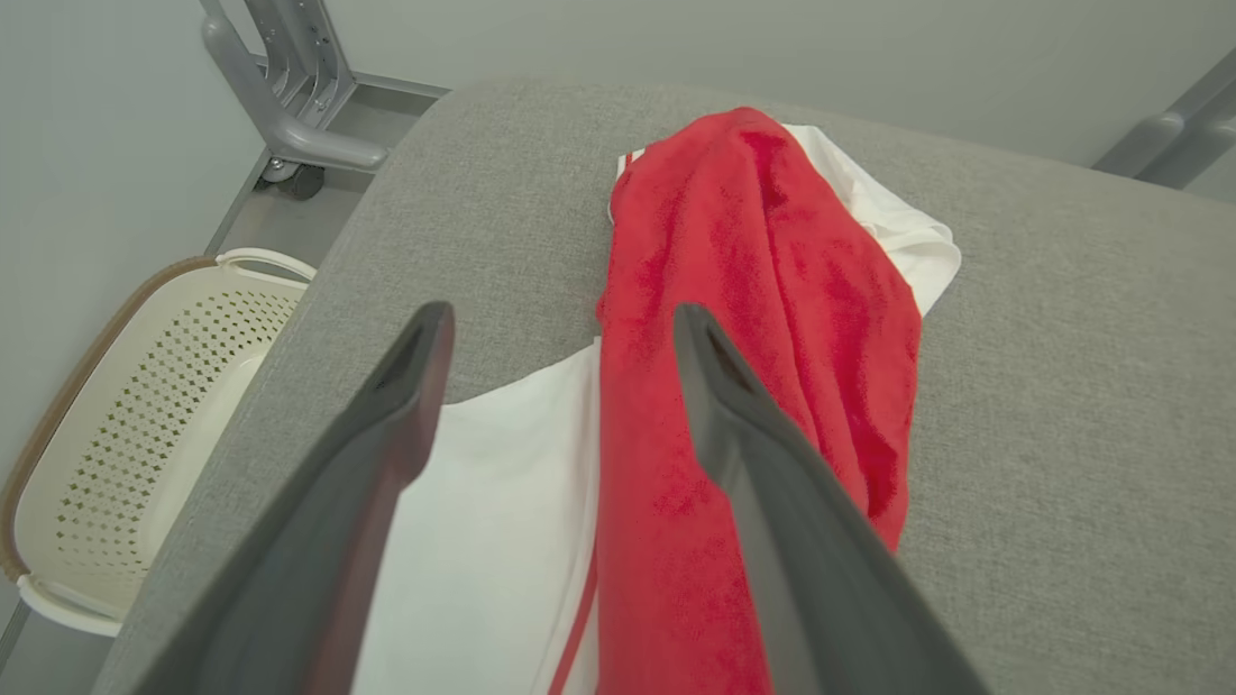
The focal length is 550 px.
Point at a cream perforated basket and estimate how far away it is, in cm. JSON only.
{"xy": [154, 400], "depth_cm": 54.2}
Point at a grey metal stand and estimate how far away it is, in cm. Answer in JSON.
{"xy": [276, 52], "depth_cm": 74.8}
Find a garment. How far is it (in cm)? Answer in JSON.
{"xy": [759, 331], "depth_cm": 20.1}
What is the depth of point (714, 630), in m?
0.150
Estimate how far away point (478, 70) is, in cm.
72.0
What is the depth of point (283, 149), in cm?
70.1
